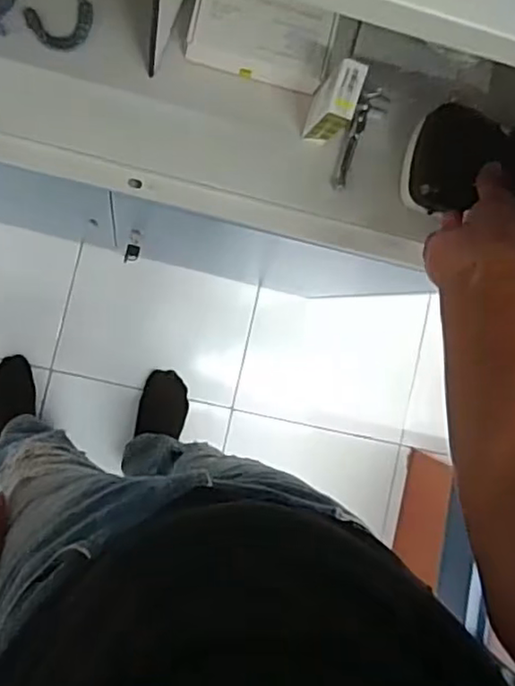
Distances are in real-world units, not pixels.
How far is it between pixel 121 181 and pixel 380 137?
0.27 meters

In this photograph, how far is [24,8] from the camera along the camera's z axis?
56.6cm

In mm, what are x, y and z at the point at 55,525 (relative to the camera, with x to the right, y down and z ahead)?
(-186, 166, 587)

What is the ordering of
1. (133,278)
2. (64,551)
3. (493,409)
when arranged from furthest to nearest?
(133,278)
(64,551)
(493,409)

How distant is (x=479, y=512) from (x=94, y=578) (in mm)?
272

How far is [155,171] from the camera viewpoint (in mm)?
619

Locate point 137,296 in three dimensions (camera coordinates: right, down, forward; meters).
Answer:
(-0.247, -0.096, 1.282)

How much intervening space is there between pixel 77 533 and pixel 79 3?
0.49 metres

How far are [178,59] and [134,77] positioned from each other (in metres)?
0.05

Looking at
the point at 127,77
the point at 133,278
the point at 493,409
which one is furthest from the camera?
the point at 133,278

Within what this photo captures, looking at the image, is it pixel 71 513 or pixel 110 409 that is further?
pixel 110 409

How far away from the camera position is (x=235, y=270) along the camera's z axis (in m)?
1.35

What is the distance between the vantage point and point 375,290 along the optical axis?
136.3 centimetres

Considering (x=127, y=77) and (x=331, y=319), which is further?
(x=331, y=319)

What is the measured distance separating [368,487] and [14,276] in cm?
90.3

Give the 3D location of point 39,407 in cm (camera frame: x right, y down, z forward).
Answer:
(-43.9, 13.0, 126.1)

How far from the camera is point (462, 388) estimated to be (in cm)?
46.6

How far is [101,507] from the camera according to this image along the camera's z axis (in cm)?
57.6

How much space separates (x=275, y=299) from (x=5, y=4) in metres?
0.89

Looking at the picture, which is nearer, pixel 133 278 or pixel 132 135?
pixel 132 135

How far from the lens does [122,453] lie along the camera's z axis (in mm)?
1299

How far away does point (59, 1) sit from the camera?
0.57 m

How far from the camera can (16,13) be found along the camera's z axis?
56.3 cm
